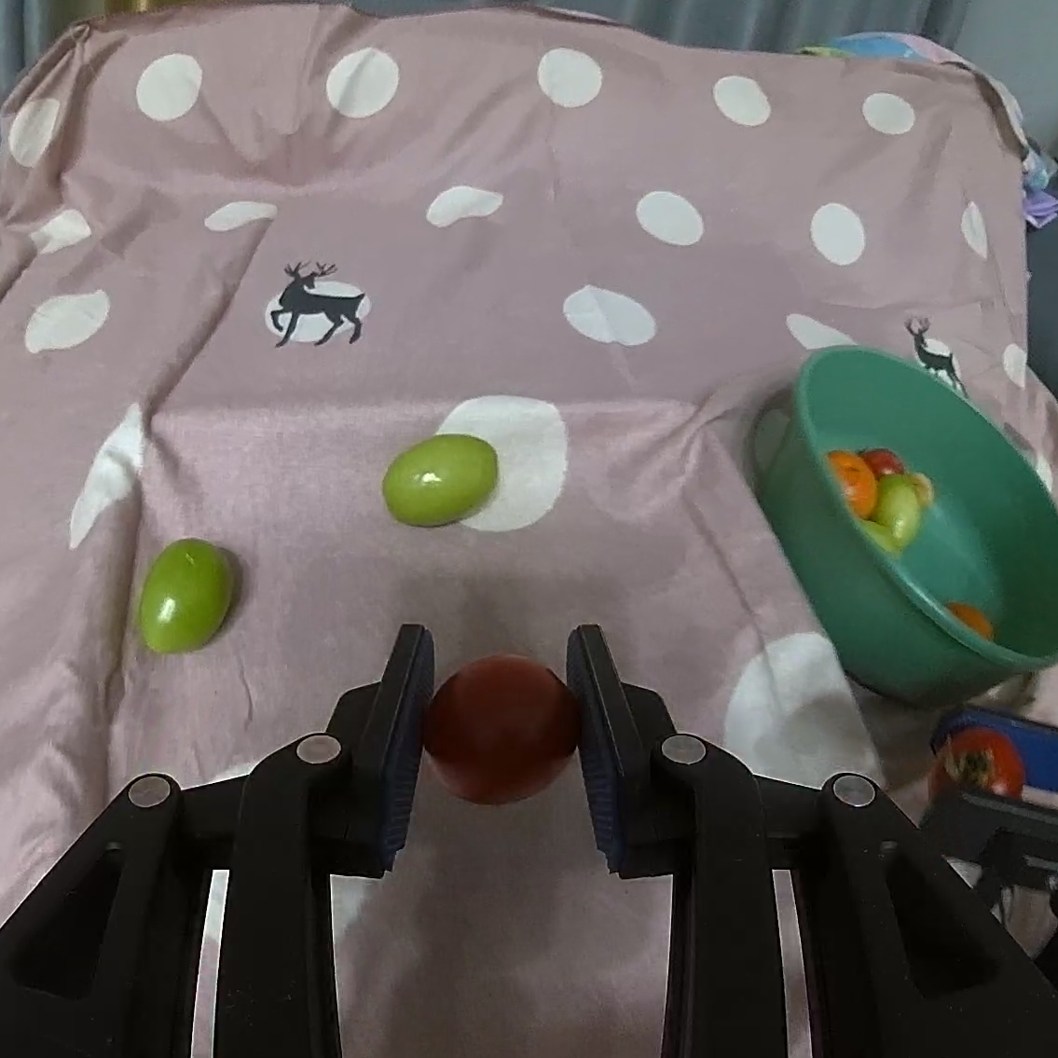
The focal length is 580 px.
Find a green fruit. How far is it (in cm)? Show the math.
Position in the image: (442, 480)
Opposite edges: (383, 480), (497, 480)
Size in the image = 497 - 383 = 114 px
True size ≈ 4.9 cm
Depth = focal length × true size / size in the image = 580 × 4.9 / 114 = 24.9 cm
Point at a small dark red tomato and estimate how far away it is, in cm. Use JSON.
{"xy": [504, 720], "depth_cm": 9.6}
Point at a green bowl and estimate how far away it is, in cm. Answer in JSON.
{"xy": [991, 547], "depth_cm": 26.5}
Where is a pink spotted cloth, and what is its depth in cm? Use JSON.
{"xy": [587, 240], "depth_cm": 45.0}
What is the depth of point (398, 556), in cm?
23.9
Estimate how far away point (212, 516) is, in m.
0.227
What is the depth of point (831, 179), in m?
0.489
